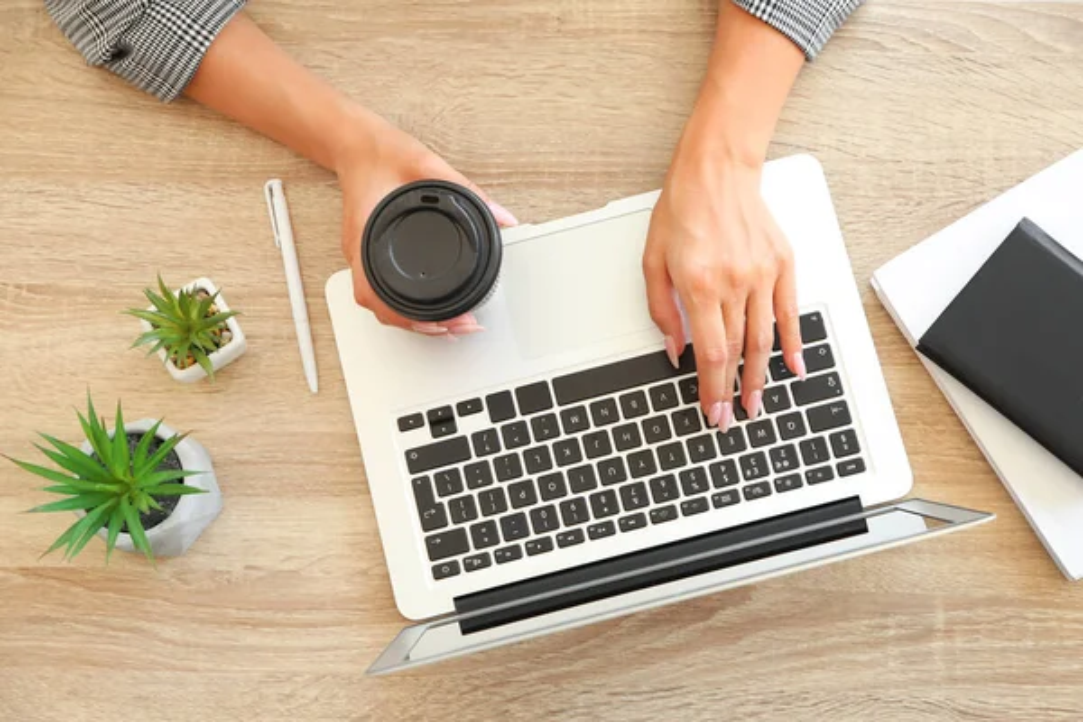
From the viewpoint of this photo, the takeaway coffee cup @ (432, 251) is eight hundred eighty-six millimetres away.
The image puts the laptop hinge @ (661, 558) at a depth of nine hundred sixty-two millimetres.
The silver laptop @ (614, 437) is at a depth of nine hundred sixty-eight millimetres.
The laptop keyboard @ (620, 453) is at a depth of nine hundred sixty-eight millimetres.
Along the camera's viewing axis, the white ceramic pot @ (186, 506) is nine hundred fifty-one millimetres out.
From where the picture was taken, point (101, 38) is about nine hundred ninety-two millimetres away.
